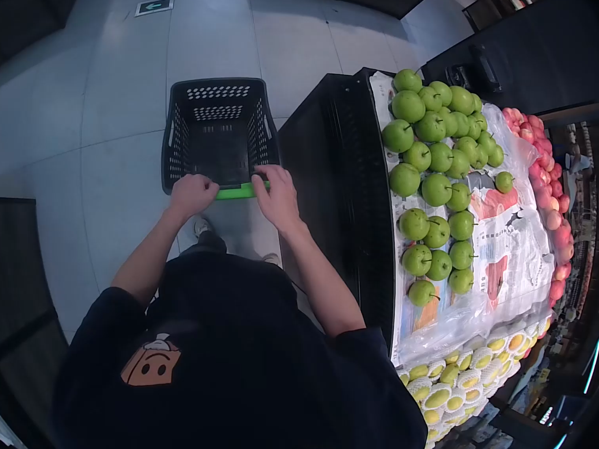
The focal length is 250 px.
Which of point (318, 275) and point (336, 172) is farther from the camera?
point (336, 172)

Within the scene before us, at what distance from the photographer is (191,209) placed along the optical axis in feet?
1.43

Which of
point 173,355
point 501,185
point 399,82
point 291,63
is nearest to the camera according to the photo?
point 173,355

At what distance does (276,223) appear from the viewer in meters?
0.46

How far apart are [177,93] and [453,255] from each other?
1.07 metres

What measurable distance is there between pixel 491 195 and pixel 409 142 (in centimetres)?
37.7

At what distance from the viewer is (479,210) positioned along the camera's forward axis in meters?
0.57

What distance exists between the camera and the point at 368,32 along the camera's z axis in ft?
5.11

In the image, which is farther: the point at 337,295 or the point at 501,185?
the point at 501,185

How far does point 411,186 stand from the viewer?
481 mm

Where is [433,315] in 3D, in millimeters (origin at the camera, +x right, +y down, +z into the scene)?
(404, 272, 610)

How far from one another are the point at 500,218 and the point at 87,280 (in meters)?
1.93

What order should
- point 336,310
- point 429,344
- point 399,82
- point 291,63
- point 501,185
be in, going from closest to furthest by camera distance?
point 336,310, point 399,82, point 429,344, point 501,185, point 291,63

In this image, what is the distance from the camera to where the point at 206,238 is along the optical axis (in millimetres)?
1226

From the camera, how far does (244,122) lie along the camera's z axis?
1.19 m

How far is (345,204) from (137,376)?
1.943ft

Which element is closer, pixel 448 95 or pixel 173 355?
pixel 173 355

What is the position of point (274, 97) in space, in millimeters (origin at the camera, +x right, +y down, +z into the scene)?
(-140, -785, 1368)

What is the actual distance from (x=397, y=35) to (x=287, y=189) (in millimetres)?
2321

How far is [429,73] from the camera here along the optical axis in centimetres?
170.0

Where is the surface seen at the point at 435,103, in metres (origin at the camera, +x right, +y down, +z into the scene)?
(0.344, -0.285, 0.478)

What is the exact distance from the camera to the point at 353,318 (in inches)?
14.97

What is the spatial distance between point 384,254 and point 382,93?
37.6 centimetres
